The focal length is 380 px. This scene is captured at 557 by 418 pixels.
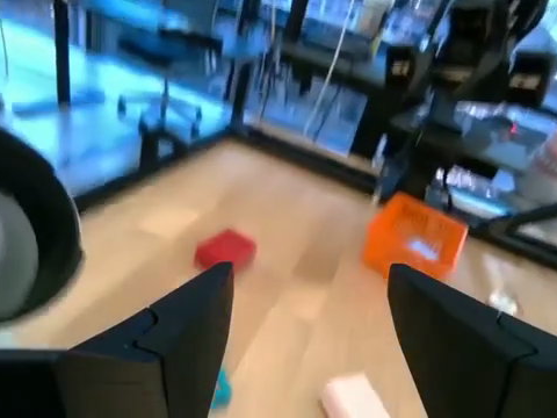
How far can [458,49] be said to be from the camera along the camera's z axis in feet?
1.50

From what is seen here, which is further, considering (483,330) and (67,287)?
(67,287)

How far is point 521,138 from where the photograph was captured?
46.81 inches

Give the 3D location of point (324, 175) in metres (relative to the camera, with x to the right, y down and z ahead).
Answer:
(0.087, -0.063, 0.717)

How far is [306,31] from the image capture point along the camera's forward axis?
1166 millimetres

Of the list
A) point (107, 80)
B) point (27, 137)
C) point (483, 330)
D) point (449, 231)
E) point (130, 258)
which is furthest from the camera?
point (107, 80)

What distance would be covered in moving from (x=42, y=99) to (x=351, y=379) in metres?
3.01

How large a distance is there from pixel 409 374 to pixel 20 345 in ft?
1.09

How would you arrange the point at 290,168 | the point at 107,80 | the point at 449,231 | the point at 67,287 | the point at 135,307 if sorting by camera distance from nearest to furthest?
the point at 67,287 → the point at 135,307 → the point at 449,231 → the point at 290,168 → the point at 107,80

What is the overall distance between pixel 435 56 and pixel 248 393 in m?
0.44

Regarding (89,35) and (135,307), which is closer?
(135,307)

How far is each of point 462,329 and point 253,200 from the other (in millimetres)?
503

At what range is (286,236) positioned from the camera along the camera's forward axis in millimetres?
507

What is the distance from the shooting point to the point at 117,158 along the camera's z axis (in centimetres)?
224.5

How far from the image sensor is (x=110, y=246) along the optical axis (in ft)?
1.29

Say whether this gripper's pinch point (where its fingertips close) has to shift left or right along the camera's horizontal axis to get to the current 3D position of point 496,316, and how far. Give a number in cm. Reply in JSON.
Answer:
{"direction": "right", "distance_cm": 3.2}

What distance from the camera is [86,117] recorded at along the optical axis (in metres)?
2.58

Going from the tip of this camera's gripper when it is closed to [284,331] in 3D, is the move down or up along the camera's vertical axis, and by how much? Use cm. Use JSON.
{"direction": "down", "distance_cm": 9.8}

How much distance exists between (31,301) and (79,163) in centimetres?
216.5

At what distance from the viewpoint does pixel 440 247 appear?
54.7 centimetres

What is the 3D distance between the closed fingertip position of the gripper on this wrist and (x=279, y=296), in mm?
301

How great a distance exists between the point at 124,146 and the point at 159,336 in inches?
100.30

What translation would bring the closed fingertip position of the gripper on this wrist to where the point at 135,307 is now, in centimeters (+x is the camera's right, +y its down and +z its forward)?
(-13.8, 6.8, 22.6)

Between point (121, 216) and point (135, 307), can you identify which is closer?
point (135, 307)

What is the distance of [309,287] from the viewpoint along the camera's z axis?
429 millimetres

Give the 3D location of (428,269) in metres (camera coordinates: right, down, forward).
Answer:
(0.181, 0.074, 0.453)

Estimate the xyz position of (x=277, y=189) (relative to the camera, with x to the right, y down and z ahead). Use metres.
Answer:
(-0.001, -0.031, 0.614)
